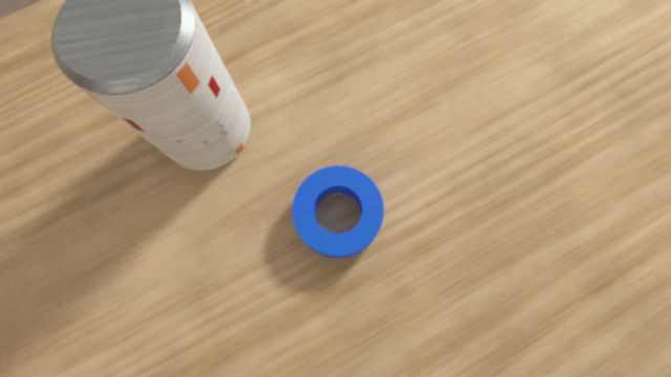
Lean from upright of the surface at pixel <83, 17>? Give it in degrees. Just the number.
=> 90
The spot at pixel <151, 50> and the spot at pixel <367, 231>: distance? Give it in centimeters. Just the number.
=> 15.7
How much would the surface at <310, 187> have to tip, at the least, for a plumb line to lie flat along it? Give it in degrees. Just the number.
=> 90
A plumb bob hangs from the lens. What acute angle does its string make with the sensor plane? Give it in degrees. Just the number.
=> 75
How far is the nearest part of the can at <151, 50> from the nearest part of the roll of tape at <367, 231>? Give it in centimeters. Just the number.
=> 5.4
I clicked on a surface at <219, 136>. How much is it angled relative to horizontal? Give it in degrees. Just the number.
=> 90
